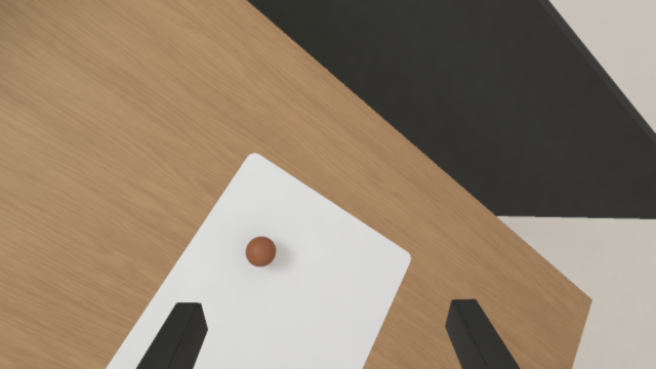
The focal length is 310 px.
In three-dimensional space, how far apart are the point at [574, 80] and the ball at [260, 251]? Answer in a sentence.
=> Measured in 3D, the distance from the point at [574, 80] to the ball at [260, 251] is 23.1 inches.
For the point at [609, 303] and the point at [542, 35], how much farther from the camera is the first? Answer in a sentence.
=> The point at [609, 303] sits deeper in the scene than the point at [542, 35], by 64.1 inches.
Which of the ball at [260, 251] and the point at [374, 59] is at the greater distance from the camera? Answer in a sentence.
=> Comparing the ball at [260, 251] with the point at [374, 59], the object at greater depth is the point at [374, 59].
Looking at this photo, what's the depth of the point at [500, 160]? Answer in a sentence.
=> The z-distance from the camera to the point at [500, 160] is 31.6 inches.
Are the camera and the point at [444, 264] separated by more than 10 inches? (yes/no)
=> Yes
